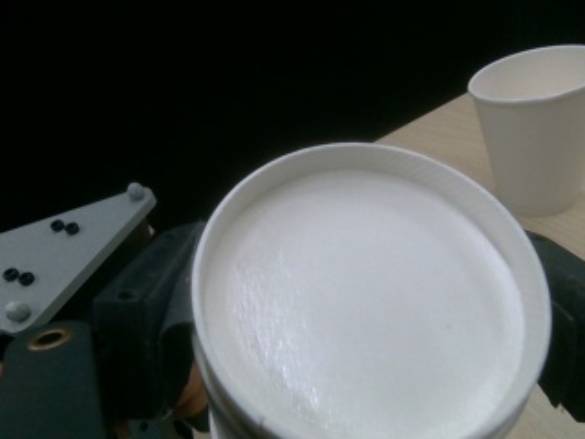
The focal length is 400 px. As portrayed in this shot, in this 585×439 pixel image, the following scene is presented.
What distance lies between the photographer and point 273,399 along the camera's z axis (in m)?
0.067

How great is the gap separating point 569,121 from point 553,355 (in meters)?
0.242

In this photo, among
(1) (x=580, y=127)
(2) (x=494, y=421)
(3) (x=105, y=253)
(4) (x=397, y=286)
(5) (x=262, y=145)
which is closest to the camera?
(2) (x=494, y=421)

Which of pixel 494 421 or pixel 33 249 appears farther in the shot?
pixel 33 249

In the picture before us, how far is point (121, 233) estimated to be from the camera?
0.488 ft

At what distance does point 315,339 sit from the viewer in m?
0.075

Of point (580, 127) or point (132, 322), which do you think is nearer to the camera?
point (132, 322)

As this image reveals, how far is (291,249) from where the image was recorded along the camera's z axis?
0.279 ft

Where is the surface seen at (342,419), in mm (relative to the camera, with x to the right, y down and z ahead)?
(9, 34, 67)

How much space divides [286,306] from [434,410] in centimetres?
3.2

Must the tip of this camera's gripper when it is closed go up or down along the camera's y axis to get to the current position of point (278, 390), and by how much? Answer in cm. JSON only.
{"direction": "down", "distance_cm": 2.3}

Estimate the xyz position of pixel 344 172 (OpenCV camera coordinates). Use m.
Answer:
(0.013, -0.011, 0.097)

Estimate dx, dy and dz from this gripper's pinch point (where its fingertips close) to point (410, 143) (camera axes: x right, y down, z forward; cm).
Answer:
(12.9, -9.8, 36.2)

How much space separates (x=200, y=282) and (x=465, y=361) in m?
0.051

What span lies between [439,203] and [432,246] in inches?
0.45

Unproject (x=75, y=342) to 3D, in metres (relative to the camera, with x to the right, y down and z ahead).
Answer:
(-0.034, 0.019, 0.064)

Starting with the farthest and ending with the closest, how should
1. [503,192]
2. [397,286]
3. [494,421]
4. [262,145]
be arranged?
[262,145] → [503,192] → [397,286] → [494,421]

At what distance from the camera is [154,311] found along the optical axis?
0.071 meters

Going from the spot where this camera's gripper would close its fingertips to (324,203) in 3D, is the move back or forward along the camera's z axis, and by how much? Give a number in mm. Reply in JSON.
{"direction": "back", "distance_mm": 20}

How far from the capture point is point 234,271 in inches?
3.20

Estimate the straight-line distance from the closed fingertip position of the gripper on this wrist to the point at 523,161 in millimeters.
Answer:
241

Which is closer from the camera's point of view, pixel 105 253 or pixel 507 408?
pixel 507 408

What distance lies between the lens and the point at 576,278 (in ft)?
0.235

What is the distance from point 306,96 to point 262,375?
544 mm

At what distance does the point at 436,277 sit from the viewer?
0.082 metres

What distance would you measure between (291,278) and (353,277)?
1.3cm

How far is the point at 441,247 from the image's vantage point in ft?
0.283
